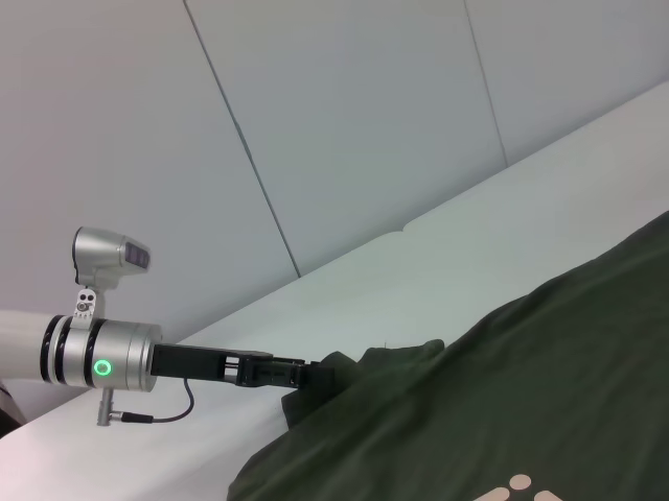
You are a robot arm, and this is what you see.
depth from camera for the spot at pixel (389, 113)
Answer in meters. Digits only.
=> 0.906
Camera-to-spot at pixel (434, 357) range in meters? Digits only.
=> 0.578
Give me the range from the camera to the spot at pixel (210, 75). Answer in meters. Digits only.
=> 0.800
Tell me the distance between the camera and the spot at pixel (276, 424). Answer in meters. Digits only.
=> 0.578
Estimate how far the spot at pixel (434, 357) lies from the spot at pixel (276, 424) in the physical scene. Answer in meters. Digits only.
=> 0.156
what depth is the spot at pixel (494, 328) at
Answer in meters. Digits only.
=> 0.567
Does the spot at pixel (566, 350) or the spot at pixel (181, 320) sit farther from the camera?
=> spot at pixel (181, 320)
